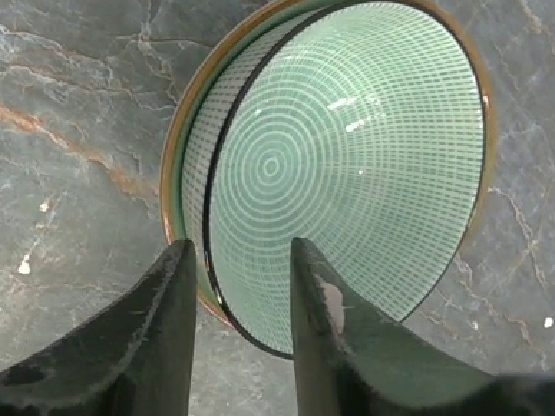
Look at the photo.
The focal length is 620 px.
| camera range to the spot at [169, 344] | 0.091 metres. |
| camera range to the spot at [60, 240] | 0.231 metres. |
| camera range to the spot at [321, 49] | 0.181 metres. |
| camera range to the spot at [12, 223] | 0.222 metres. |
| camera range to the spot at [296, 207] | 0.206 metres. |
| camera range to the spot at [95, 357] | 0.080 metres. |
